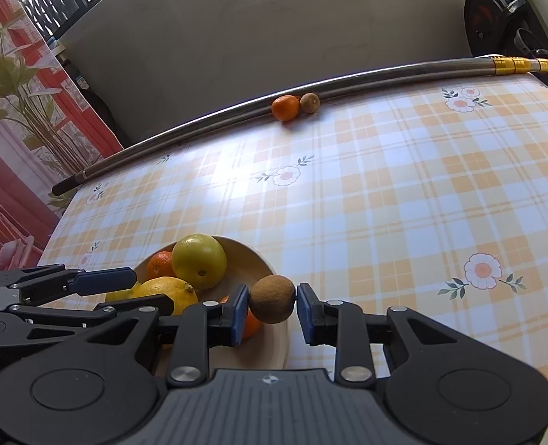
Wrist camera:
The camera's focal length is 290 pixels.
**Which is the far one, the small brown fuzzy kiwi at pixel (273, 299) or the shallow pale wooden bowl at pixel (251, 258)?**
the shallow pale wooden bowl

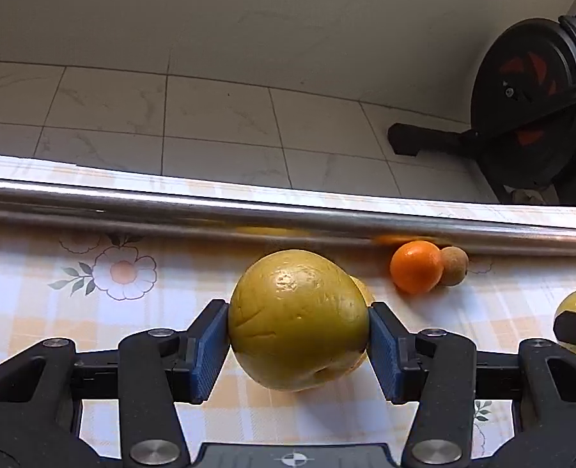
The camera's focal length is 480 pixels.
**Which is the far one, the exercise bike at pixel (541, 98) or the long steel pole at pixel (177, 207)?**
the exercise bike

